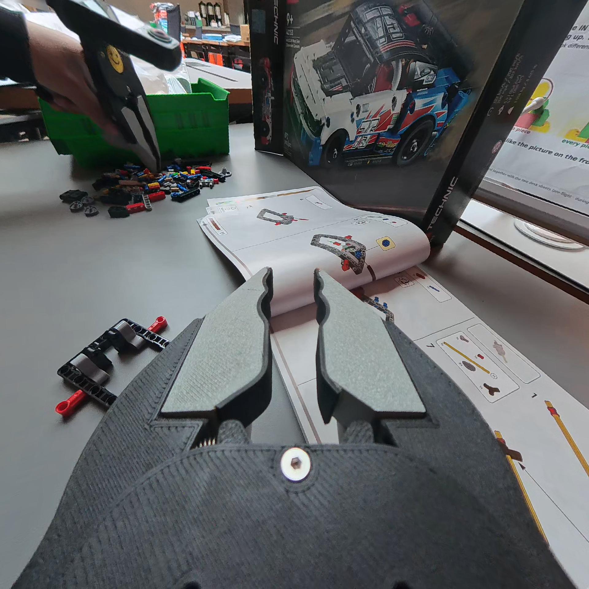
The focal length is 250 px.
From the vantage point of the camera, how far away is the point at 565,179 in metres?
0.247

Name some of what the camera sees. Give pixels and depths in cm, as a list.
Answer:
- open instruction booklet [302,236]: 26.3 cm

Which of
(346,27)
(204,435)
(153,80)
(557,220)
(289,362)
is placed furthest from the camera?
(153,80)

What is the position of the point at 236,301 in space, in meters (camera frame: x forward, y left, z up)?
(0.105, 0.025, -0.003)

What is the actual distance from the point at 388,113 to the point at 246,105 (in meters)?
0.586

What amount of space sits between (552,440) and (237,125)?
83.6 centimetres

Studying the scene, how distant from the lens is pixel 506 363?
0.201m

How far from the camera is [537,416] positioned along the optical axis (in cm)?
17.3

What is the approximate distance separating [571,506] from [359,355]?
0.581 ft

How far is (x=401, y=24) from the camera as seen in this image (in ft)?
0.781

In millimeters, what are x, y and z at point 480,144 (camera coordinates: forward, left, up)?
(226, -170, 137)

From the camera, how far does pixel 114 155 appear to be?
43.4 cm

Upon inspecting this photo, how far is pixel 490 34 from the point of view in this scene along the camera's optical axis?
0.595 ft

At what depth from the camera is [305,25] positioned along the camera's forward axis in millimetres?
356

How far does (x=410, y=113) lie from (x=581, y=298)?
10.64 inches

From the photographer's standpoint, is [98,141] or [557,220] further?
[98,141]

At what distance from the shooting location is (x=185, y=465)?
49 mm

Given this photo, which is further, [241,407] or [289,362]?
[289,362]
